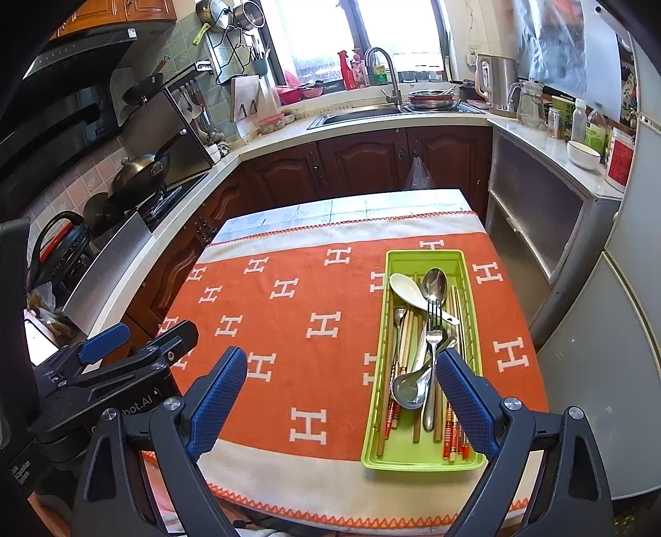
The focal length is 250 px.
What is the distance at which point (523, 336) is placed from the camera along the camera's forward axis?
0.281 meters

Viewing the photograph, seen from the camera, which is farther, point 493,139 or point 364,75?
point 364,75

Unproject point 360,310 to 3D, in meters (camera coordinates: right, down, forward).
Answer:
(0.028, 0.040, 0.378)

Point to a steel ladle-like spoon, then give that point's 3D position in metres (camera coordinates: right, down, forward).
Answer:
[409,388], at (0.074, 0.115, 0.252)

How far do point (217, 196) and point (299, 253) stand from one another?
1.863 ft

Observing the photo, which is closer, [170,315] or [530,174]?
[170,315]

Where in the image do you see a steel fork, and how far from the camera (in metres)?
(433, 331), 0.305 metres

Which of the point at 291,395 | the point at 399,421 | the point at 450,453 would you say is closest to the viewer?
the point at 450,453

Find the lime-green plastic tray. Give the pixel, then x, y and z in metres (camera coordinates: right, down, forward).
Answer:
[426, 258], at (0.131, -0.038, 0.377)

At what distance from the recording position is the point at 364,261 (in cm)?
44.7

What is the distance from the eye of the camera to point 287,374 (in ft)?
1.071

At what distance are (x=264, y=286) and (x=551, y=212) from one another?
79.4 cm

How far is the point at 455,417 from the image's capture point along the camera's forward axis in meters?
0.235

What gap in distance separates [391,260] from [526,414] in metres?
0.337

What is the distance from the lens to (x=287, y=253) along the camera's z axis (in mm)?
514

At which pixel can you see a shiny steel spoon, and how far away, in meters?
(436, 285), 0.347 meters

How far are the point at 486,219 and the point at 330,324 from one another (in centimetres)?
106.3

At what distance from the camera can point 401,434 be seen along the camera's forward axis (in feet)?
0.792

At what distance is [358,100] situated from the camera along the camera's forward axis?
1.203 m

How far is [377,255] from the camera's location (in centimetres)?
45.3

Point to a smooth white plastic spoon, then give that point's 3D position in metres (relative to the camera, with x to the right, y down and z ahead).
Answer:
[407,291], at (0.094, 0.013, 0.353)

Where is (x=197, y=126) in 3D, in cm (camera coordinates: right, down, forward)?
(-72.4, -78.8, 93.8)
